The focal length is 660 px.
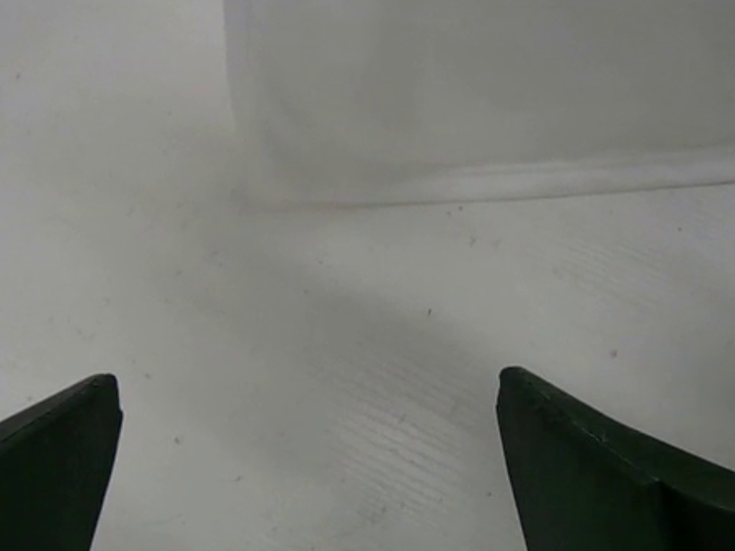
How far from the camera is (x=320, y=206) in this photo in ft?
1.07

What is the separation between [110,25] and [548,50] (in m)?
0.27

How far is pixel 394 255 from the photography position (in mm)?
326

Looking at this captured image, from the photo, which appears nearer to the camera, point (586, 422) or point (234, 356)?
point (586, 422)

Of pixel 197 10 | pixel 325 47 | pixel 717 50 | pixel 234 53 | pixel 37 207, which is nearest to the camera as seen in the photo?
pixel 325 47

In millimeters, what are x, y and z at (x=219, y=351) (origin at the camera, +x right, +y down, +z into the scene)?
(-70, 36, 305)

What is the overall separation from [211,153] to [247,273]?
0.07m

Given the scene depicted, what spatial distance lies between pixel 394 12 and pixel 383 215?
0.14m

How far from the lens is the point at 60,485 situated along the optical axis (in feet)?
0.37

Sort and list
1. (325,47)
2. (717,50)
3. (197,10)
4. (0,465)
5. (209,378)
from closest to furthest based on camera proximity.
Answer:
(0,465) < (325,47) < (717,50) < (209,378) < (197,10)

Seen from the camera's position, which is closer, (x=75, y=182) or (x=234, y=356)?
(x=234, y=356)

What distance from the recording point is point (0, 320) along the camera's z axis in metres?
0.31

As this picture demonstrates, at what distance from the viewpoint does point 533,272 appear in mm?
323

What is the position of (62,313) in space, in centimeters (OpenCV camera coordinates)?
(-15.0, 1.9, 31.2)

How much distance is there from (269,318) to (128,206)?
0.325ft

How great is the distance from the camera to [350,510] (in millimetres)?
277

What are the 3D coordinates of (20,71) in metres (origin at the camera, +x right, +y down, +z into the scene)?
(-0.201, -0.118, 0.371)

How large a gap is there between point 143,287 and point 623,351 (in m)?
0.23

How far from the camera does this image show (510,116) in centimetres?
27.8

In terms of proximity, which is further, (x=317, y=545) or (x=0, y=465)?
(x=317, y=545)

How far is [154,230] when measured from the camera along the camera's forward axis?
33.0 centimetres

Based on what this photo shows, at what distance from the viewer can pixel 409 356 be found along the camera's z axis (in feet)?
1.00
